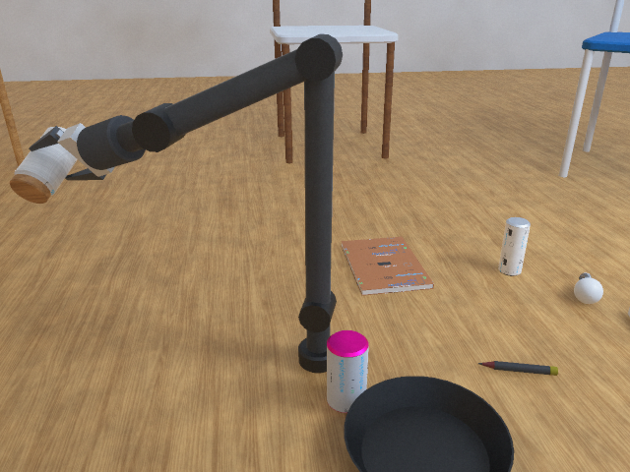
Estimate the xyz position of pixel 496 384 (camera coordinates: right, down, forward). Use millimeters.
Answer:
(315, 259, 889)

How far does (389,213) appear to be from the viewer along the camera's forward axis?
1.55 m

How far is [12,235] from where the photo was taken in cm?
144.3

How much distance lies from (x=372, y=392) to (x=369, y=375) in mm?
94

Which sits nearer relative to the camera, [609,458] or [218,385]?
[609,458]

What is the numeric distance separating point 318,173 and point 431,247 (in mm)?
669

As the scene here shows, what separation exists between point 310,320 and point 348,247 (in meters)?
0.47

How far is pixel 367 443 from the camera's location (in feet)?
2.55

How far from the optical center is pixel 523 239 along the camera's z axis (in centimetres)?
116.9

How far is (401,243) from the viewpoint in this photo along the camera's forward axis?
1.34m

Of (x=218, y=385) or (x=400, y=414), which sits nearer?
(x=400, y=414)

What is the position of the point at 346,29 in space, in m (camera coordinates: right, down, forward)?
(0.123, -0.790, 1.979)

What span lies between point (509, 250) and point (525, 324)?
0.21 m

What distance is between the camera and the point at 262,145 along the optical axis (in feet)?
7.26

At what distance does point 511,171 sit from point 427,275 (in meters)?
0.89

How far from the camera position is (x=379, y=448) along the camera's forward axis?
2.518ft

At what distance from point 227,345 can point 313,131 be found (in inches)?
18.59

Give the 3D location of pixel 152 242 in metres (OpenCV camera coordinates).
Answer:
(-0.435, 0.017, 1.397)

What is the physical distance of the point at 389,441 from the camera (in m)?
0.78

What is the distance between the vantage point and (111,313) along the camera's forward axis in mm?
1102
